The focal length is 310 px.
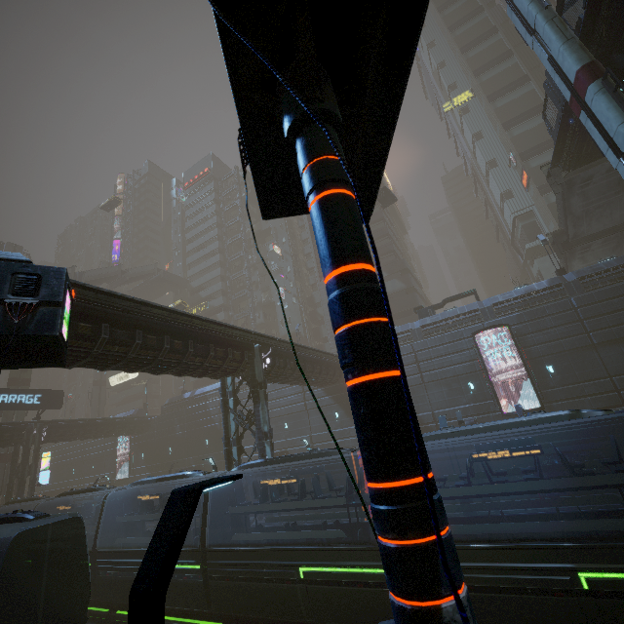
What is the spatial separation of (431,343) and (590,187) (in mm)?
16894

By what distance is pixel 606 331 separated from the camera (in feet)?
71.5

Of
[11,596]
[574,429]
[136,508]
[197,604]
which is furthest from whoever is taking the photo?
[574,429]

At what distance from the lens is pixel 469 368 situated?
25484mm

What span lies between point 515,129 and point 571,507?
48783 mm

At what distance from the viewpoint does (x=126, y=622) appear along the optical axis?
15562 millimetres

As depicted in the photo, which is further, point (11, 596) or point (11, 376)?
point (11, 376)

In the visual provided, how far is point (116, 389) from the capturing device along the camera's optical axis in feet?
228

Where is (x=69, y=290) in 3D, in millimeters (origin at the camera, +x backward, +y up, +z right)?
(-5664, 398, -4398)

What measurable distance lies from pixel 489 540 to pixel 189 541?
14757 millimetres

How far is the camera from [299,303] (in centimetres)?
5119

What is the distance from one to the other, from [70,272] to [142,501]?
4154 centimetres

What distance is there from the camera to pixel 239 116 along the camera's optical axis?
2221 millimetres

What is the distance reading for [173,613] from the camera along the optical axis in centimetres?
1470

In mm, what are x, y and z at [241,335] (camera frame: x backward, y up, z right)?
(-18875, -1445, -4276)

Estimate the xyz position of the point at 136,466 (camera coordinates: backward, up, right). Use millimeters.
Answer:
(-43281, -21438, -24278)

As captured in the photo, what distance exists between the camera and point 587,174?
2352 cm

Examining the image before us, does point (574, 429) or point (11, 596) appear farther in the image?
point (574, 429)

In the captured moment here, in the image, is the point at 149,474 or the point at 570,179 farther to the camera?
the point at 149,474

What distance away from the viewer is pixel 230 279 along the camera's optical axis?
190 feet

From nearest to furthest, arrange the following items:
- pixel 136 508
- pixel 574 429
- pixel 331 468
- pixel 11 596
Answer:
pixel 11 596 → pixel 136 508 → pixel 574 429 → pixel 331 468

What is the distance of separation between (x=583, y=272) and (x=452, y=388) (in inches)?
519

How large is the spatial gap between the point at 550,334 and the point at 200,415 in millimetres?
37210
